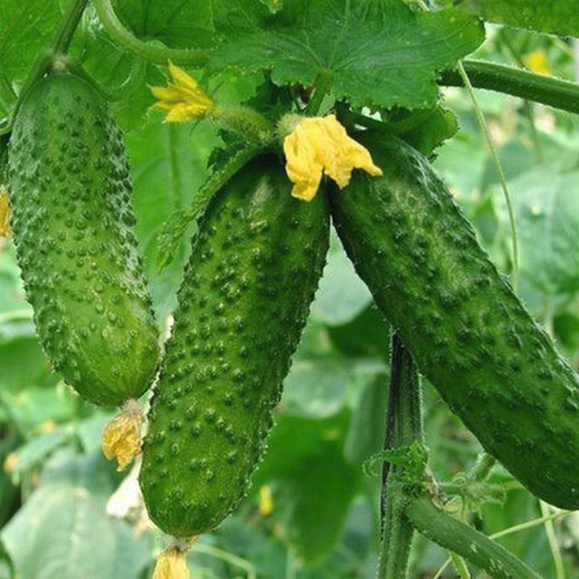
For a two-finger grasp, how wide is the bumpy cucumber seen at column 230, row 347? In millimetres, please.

about 33 mm

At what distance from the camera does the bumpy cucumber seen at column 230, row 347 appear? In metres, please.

about 0.56 m

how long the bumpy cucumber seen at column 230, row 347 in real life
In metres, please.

about 0.11 m

